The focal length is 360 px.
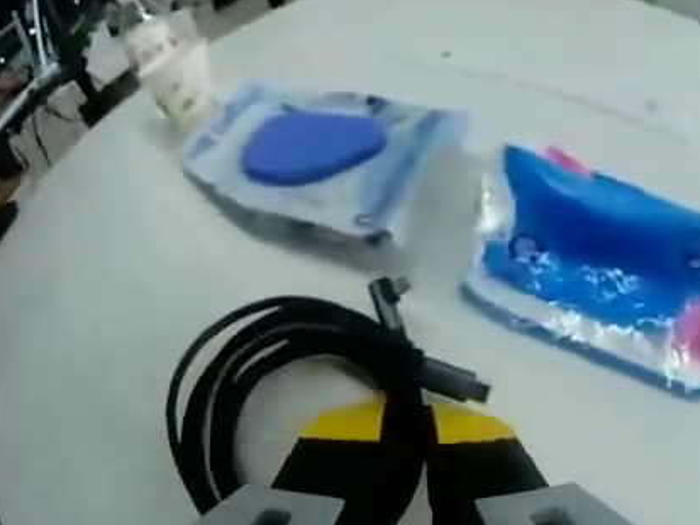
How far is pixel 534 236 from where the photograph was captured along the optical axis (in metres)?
0.138

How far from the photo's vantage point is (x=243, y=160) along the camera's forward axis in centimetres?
23.4

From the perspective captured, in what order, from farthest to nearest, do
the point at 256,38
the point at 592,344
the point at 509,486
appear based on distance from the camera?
the point at 256,38
the point at 592,344
the point at 509,486

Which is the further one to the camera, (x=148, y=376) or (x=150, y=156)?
(x=150, y=156)

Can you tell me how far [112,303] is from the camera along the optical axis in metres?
0.200

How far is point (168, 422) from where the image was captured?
0.446ft

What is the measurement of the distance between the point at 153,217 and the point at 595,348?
0.285m

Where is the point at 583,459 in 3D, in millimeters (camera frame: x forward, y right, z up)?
(95, 80, -74)

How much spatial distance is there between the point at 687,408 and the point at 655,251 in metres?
0.070

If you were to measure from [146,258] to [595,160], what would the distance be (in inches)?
11.67

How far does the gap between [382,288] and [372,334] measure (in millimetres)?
22

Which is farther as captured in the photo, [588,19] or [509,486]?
[588,19]

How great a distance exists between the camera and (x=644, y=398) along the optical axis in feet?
0.322

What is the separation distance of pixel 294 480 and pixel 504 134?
22.0 cm

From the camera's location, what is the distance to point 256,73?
0.369m

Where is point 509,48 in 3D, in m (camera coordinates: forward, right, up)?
(0.288, 0.152, 0.217)

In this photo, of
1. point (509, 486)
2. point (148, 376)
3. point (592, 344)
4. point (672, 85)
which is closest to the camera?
point (509, 486)

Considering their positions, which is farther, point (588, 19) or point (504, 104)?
point (588, 19)

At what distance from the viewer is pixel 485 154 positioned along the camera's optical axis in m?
0.198

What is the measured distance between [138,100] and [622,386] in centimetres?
65.9

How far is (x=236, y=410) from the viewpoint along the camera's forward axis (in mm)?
139

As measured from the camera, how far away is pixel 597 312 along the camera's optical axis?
4.74 inches

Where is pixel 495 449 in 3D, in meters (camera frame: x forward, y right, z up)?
(0.076, 0.035, -0.048)
